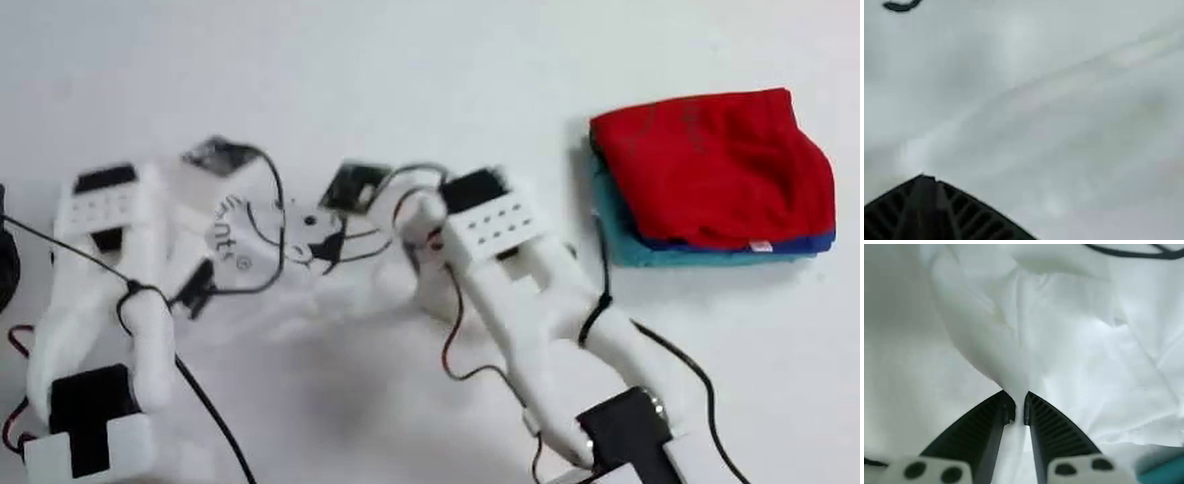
### what depth is the spot at <1151, 192> at
In centimetres, please.
16.3 centimeters

### Compare the depth of the spot at <1175, 180> and the spot at <878, 234>; which is closer to the camera?
the spot at <878, 234>

### I'm wondering how far the spot at <897, 8> is from the spot at <1175, 180>. In centimetres, please.
9.8 centimeters

